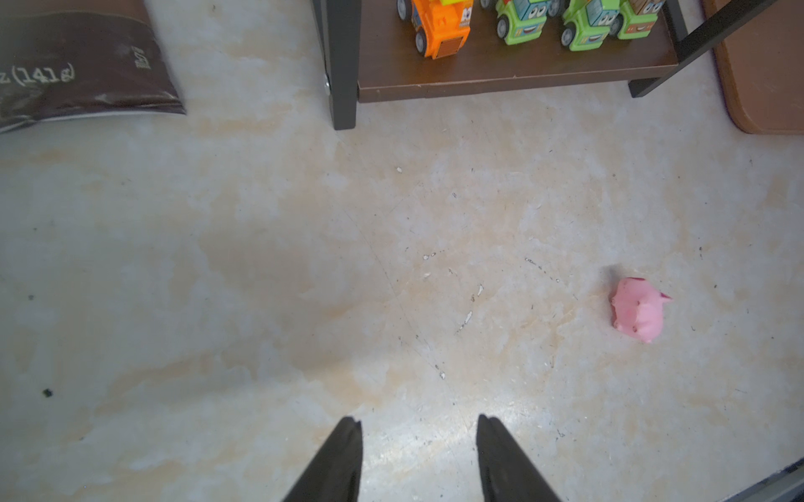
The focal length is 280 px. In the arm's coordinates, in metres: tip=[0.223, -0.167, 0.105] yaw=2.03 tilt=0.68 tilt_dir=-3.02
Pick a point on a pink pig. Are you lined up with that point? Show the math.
Pink pig: pixel (637, 300)
Going straight down, the gripper lands at: (372, 368)
Error right in the image ≈ 0.196 m
Error up in the image ≈ 0.042 m
Image right, in the arm's axes = (cos(yaw), sin(yaw)) = (cos(2.03), sin(2.03)) = (-0.443, 0.896)
Image up, in the arm's axes = (-sin(yaw), cos(yaw)) = (-0.896, -0.443)
Move = error right × image right + error up × image up = 0.196 × (-0.443, 0.896) + 0.042 × (-0.896, -0.443) = (-0.124, 0.157) m
Target = tip + move = (0.223, -0.167) + (-0.124, 0.157) = (0.099, -0.010) m
Distance to move = √((-0.124)² + 0.157²) = 0.200 m
Lined up (within 0.02 m)? 0.200 ≥ 0.02, so no
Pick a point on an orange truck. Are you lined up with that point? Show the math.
Orange truck: pixel (439, 18)
Going straight down, the gripper lands at: (372, 368)
Error right in the image ≈ 0.025 m
Error up in the image ≈ 0.183 m
Image right, in the arm's axes = (cos(yaw), sin(yaw)) = (cos(2.03), sin(2.03)) = (-0.443, 0.896)
Image up, in the arm's axes = (-sin(yaw), cos(yaw)) = (-0.896, -0.443)
Move = error right × image right + error up × image up = 0.025 × (-0.443, 0.896) + 0.183 × (-0.896, -0.443) = (-0.175, -0.059) m
Target = tip + move = (0.223, -0.167) + (-0.175, -0.059) = (0.048, -0.226) m
Distance to move = √((-0.175)² + (-0.059)²) = 0.185 m
Lined up (within 0.02 m)? 0.185 ≥ 0.02, so no
